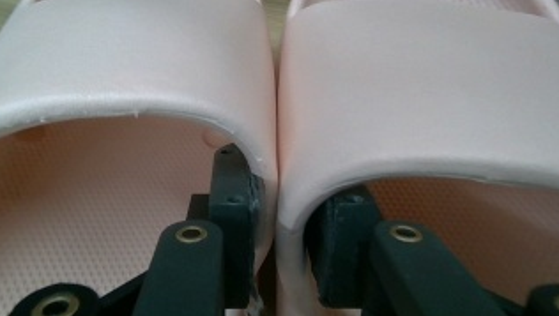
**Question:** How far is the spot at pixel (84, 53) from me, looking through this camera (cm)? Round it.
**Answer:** 9 centimetres

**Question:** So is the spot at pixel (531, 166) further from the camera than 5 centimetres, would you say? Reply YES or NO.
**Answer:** YES

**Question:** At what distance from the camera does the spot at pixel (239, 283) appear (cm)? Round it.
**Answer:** 8 centimetres

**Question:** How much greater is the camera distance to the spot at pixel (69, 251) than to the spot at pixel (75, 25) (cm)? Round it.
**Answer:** 4 centimetres

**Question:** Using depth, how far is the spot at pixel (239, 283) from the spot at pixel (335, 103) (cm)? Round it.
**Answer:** 5 centimetres

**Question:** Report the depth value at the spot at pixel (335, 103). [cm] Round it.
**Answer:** 9 centimetres

